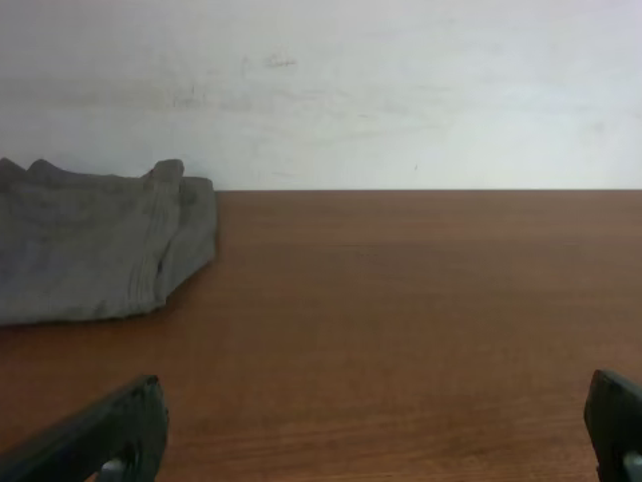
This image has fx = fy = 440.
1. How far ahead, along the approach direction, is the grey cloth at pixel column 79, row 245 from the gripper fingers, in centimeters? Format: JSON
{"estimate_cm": 30}
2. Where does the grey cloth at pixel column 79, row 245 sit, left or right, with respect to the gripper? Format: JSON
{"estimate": "left"}
